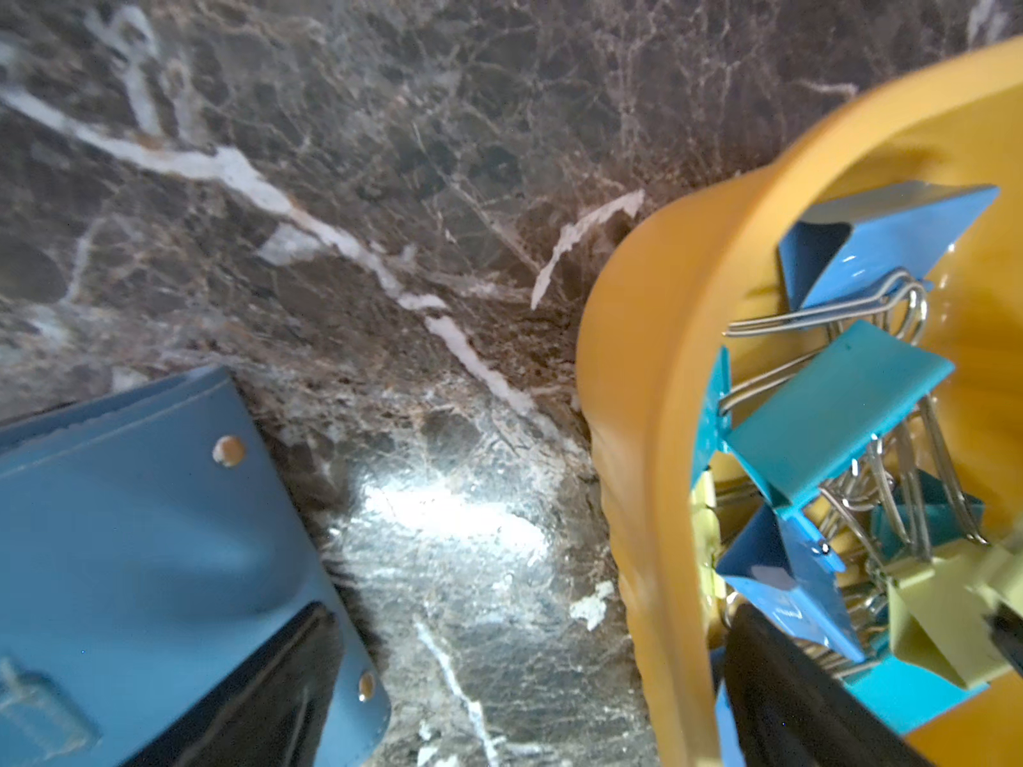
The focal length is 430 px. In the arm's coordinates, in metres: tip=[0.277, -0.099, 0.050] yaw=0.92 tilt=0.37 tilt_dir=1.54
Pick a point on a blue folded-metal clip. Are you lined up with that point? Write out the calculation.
Blue folded-metal clip: at (859, 387)
Spot straight below the gripper: (495, 524)
Gap right in the picture ~ 0.096 m
Gap up in the picture ~ 0.041 m
Picture right, in the arm's axes = (cos(yaw), sin(yaw)) = (cos(0.92), sin(0.92)) = (0.606, 0.796)
Picture up, in the arm's axes = (-sin(yaw), cos(yaw)) = (-0.796, 0.606)
Move = gap right * picture right + gap up * picture up = 0.096 * (0.606, 0.796) + 0.041 * (-0.796, 0.606) = (0.026, 0.101) m
New position = tip + move = (0.277, -0.099) + (0.026, 0.101) = (0.303, 0.002) m
Distance to move = sqrt(0.026**2 + 0.101**2) = 0.104 m
Lined up (within 0.02 m)? 0.104 >= 0.02, so no
